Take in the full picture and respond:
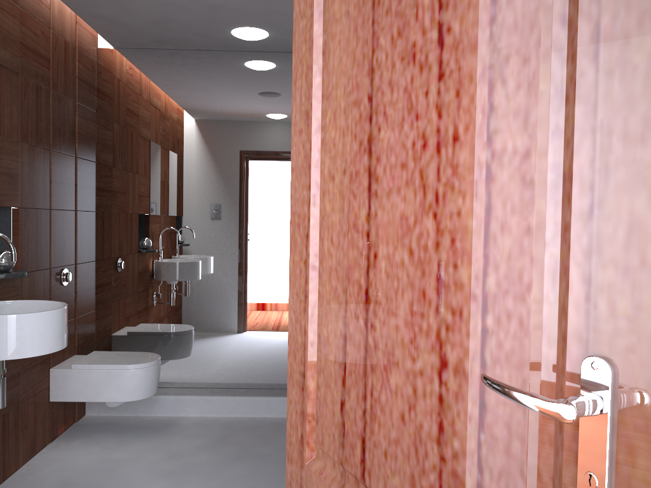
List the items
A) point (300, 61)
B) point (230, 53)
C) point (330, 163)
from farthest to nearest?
point (230, 53)
point (300, 61)
point (330, 163)

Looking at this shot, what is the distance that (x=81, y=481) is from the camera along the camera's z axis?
104 inches

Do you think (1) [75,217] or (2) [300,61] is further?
(1) [75,217]

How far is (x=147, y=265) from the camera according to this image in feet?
12.0

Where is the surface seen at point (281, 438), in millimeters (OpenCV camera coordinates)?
(-247, 1103, 3193)

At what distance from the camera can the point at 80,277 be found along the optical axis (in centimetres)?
340

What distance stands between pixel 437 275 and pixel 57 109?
3017 mm

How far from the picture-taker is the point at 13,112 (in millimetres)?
2637

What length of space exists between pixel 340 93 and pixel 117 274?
3.16 meters

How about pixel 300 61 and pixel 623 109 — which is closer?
pixel 623 109

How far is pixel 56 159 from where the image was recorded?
10.1 ft

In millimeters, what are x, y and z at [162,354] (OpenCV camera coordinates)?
(-1063, 719, 3675)

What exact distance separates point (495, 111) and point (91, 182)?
3.42m

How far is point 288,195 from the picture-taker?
3.66m

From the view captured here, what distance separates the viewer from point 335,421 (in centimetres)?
84

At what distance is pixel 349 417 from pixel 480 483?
270mm

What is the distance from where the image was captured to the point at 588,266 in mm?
445

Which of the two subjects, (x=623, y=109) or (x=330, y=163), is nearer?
(x=623, y=109)

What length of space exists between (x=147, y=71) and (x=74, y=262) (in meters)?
1.29

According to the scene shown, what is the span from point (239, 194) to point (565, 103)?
327cm

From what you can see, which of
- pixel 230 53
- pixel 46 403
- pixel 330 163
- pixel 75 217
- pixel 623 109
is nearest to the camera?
pixel 623 109

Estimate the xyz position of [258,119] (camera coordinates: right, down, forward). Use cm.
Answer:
(-43, -81, 363)

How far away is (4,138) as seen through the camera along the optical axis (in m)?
2.56
